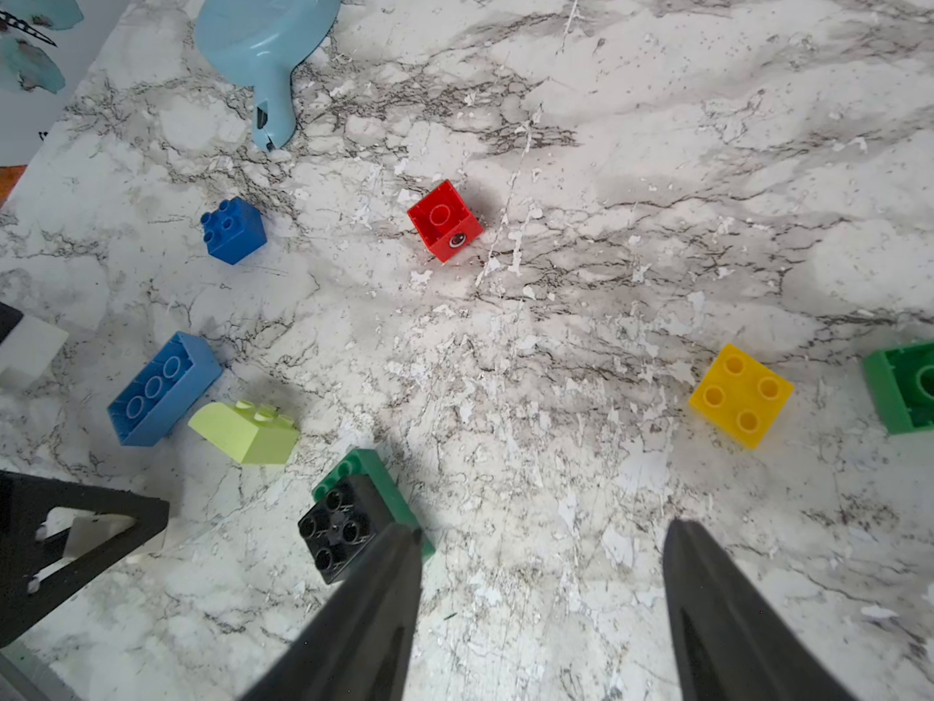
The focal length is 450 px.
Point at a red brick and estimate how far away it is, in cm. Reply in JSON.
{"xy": [445, 222], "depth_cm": 26.4}
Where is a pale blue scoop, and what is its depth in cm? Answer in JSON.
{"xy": [268, 31], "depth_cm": 35.5}
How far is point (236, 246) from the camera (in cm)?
31.4
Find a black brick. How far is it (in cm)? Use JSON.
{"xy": [334, 528], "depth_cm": 20.6}
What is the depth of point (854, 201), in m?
0.23
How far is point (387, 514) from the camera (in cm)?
21.8
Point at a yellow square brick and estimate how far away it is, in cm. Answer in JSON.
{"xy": [742, 393], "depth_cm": 19.7}
